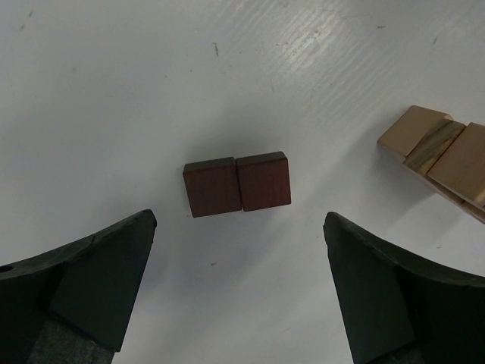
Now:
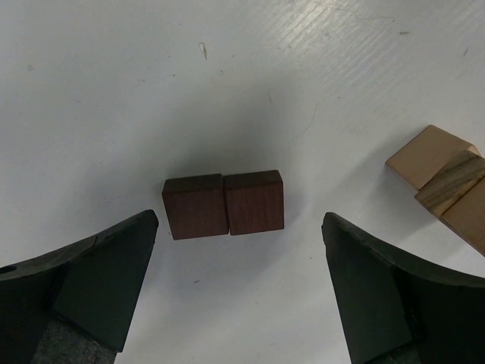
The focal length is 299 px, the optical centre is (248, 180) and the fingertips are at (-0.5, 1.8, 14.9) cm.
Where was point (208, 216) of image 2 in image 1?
[223, 193]
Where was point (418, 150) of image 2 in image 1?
[404, 126]
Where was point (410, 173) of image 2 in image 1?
[397, 145]
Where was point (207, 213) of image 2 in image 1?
[222, 190]
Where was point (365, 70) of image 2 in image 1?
[351, 59]
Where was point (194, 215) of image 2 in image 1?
[211, 192]
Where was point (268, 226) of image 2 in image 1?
[277, 201]
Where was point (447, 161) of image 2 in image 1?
[427, 129]
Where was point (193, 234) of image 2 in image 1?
[210, 211]
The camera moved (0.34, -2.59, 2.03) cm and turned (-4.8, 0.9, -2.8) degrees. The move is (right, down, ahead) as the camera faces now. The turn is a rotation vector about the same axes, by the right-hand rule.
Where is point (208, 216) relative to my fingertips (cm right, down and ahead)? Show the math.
In image 1: (223, 193)
Lens distortion: small
Corrected for the turn = (223, 193) rotated by (4.8, -0.9, 2.8) degrees = (218, 167)
Parallax in y = 167 − 216 = -49 px
Pixels from centre = 167 − 180 = -13 px
Depth = (focal length × move down − pixels from centre × move ahead) / parallax = (299 × (-2.59) − (-13) × 2.03) / (-49) = (-774.41 − (-26.39)) / (-49) = -748.02 / (-49) = 15.3 cm
Right of the camera = (x − centre x) × depth / focal length = (208 − 248) × 15.3 / 299 = -2.0 cm
Down from the camera = (y − centre y) × depth / focal length = (216 − 180) × 15.3 / 299 = 1.8 cm
Offset = (right, down, depth) − fingertips = (-2.0, 1.8, 15.3) − (-0.5, 1.8, 14.9) = (-1.5, 0.0, 0.4) cm
Would closing now pinch that exact spot? yes
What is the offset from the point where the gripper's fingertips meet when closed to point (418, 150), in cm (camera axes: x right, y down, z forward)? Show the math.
In image 1: (404, 126)
Lens distortion: small
Corrected for the turn = (404, 126) rotated by (4.8, -0.9, 2.8) degrees = (404, 108)
Parallax in y = 108 − 150 = -42 px
Pixels from centre = 108 − 180 = -72 px
Depth = (focal length × move down − pixels from centre × move ahead) / parallax = (299 × (-2.59) − (-72) × 2.03) / (-42) = (-774.41 − (-146.16)) / (-42) = -628.25 / (-42) = 15.0 cm
Right of the camera = (x − centre x) × depth / focal length = (418 − 248) × 15.0 / 299 = 8.5 cm
Down from the camera = (y − centre y) × depth / focal length = (150 − 180) × 15.0 / 299 = -1.5 cm
Offset = (right, down, depth) − fingertips = (8.5, -1.5, 15.0) − (-0.5, 1.8, 14.9) = (9.0, -3.3, 0.1) cm
Would closing now pinch that exact spot? no
